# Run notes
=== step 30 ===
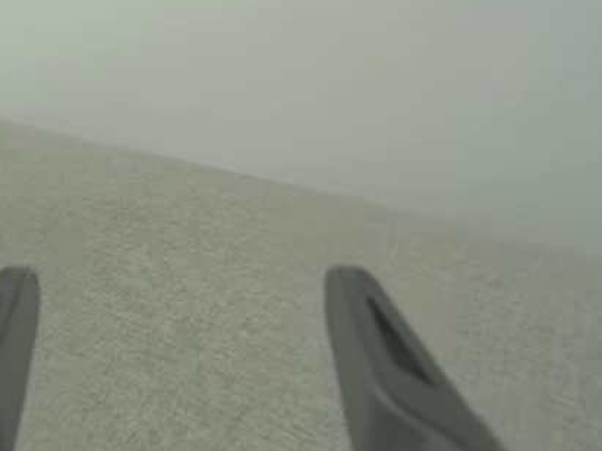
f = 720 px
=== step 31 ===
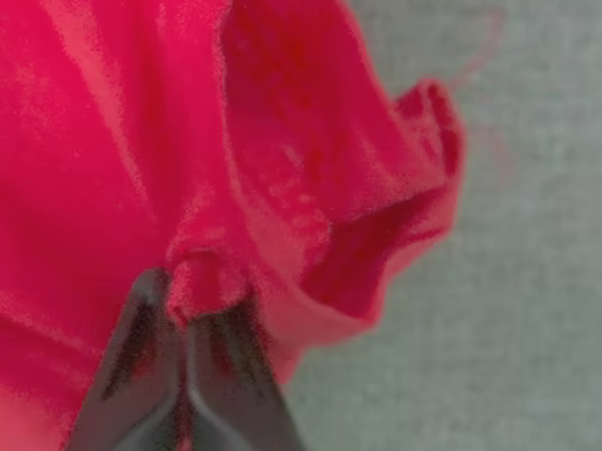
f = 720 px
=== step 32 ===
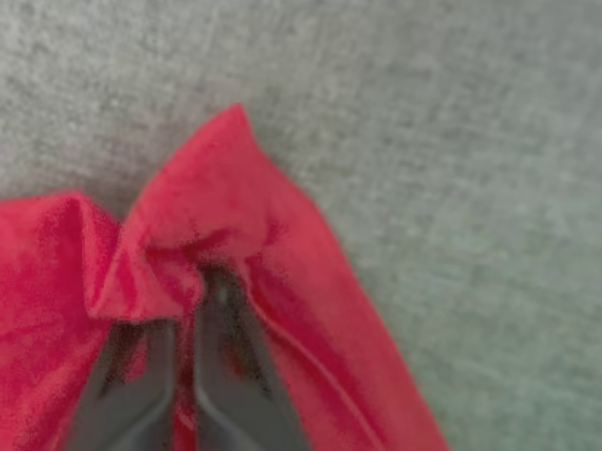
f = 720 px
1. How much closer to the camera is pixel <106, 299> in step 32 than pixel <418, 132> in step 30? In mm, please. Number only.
477
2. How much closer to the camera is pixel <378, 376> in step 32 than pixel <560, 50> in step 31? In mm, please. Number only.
25
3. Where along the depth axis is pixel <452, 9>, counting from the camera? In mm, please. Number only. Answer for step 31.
113
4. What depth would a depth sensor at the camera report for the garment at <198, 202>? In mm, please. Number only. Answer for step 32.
83
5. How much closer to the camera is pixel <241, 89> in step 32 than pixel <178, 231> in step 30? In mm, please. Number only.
257
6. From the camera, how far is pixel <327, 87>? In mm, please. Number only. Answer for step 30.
577
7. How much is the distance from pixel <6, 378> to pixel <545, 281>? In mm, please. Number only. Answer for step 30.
287
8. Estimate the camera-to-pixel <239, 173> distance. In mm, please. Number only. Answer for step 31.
108
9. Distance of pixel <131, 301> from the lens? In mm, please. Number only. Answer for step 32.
84
